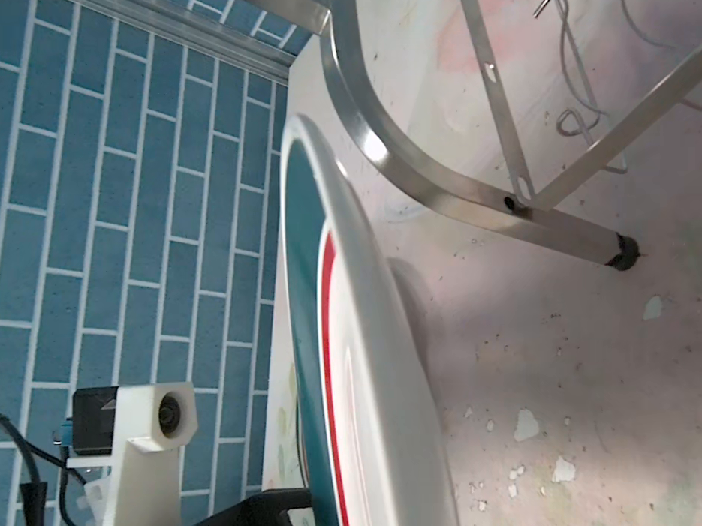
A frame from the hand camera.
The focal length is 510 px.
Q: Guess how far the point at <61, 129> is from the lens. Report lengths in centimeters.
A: 72.2
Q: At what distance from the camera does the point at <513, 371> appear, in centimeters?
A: 29.5
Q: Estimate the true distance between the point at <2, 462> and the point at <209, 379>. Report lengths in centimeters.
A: 22.7
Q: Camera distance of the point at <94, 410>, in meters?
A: 0.267
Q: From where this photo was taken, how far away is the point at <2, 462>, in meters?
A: 0.631
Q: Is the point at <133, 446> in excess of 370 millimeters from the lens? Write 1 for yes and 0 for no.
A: 0
